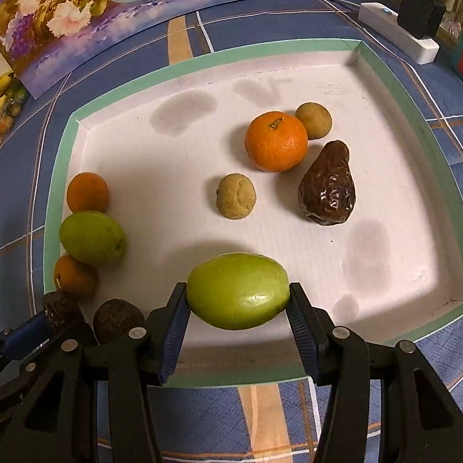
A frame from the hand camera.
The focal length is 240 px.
the green fruit located at 238,290 width:
5 cm
sensor-to-green fruit located at 238,290 distance:
10 cm
the tray located at 393,273 observed depth:
12 cm
